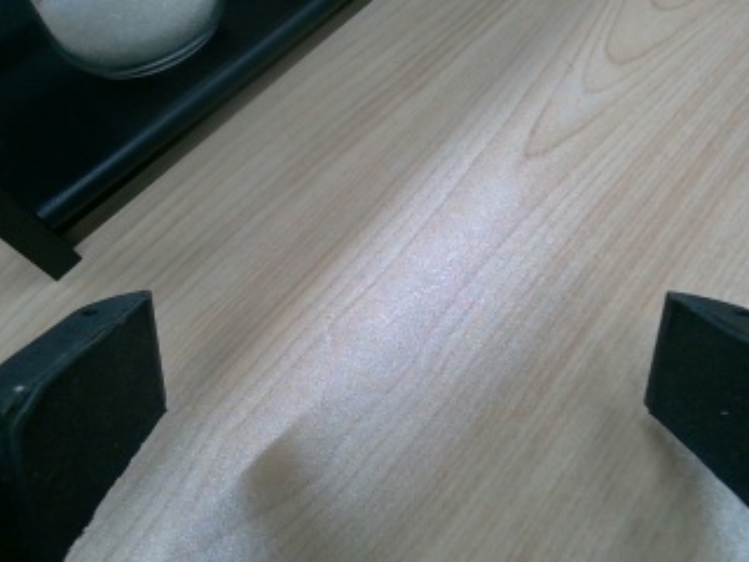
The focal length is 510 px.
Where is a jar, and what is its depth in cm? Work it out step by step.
Position in the image: (122, 38)
Endpoints: (52, 39), (207, 39)
Apparent span = 207 - 52 = 155 px
Actual span ≈ 5.2 cm
Depth = focal length · actual span / apparent span = 510 · 5.2 / 155 = 17.1 cm
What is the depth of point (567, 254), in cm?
12.1
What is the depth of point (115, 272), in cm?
15.1
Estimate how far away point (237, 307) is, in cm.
13.4
